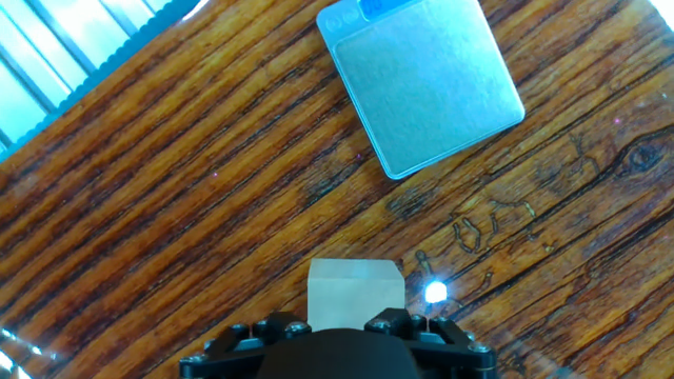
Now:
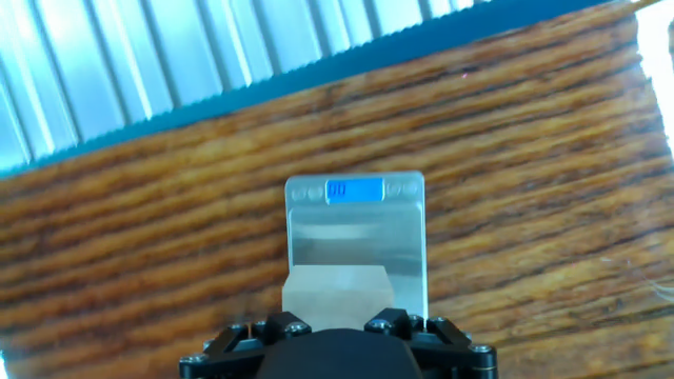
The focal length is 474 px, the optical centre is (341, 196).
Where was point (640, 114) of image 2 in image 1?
out of view
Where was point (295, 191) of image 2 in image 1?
[329, 21]
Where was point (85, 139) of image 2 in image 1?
[97, 66]
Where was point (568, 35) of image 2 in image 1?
out of view
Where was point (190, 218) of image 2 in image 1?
[234, 103]
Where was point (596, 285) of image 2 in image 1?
out of view
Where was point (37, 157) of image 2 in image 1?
[57, 104]
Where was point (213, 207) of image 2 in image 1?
[253, 82]
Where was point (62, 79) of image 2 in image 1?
[52, 15]
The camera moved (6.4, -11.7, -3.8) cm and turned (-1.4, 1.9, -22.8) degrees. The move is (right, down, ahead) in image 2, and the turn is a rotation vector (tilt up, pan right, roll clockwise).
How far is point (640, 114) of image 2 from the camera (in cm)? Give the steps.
In image 1: out of view, so can't triangulate
Depth ≈ 37.1 cm
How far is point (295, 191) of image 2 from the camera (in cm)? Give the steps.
In image 1: (329, 21)
Lens distortion: small
Without the rotation = (329, 21) rotated by (1.4, -1.9, 22.8) degrees = (385, 14)
Parallax in y = 14 - 191 = -177 px
Pixels from centre = 14 - 196 = -182 px
Depth = (focal length · move down - pixels from centre · move ahead) / parallax = (474 · (-11.7) - (-182) · (-3.8)) / (-177) = (-5545.8 - 691.6) / (-177) = -6237.4 / (-177) = 35.2 cm
